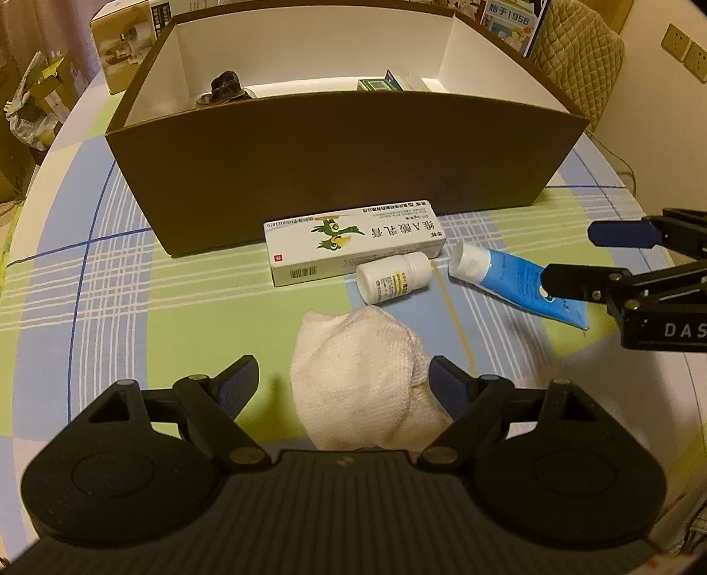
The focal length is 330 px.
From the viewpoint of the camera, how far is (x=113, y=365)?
18.3 centimetres

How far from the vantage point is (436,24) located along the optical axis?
0.312m

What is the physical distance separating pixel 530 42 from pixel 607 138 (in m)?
0.542

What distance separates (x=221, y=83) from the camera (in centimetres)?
28.3

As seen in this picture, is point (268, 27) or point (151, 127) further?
point (268, 27)

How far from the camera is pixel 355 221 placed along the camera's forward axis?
0.229 metres

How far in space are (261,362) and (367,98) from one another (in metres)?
0.168

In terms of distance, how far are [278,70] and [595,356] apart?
45.2 cm

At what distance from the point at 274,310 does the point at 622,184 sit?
0.510m

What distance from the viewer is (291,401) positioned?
7.56 inches

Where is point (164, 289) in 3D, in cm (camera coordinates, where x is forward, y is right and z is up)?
(21.5, -13.9, -0.2)

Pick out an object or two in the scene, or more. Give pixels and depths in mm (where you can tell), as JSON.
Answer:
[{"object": "checked blue-green cloth", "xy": [100, 282], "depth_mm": 209}, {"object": "quilted chair", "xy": [579, 47], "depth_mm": 505}, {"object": "small white pill bottle", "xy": [392, 277], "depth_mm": 211}, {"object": "tube", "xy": [514, 282], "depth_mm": 230}, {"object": "brown box", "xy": [335, 163], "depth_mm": 192}, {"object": "crumpled white cloth", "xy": [362, 376]}]

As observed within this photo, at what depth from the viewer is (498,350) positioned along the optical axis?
0.222m

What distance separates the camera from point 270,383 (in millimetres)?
196

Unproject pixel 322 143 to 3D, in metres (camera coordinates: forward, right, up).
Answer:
(0.176, -0.017, 0.082)

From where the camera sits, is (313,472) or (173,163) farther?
(173,163)

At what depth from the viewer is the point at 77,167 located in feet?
0.856

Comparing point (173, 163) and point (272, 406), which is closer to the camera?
point (173, 163)
